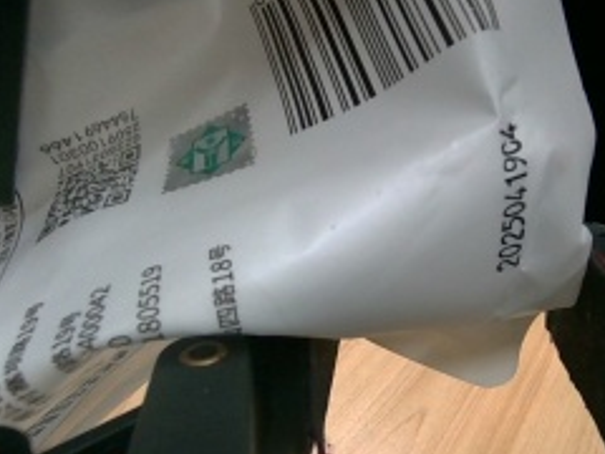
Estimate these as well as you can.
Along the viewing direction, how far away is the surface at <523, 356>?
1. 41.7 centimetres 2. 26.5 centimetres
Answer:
2
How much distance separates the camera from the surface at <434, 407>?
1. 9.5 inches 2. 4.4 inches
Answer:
1
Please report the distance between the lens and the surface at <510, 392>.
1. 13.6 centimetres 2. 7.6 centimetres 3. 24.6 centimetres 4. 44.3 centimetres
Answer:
3
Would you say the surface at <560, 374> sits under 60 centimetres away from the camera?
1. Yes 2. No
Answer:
1
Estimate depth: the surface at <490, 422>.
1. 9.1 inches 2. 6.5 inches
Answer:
1
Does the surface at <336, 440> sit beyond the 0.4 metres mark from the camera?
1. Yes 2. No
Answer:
2
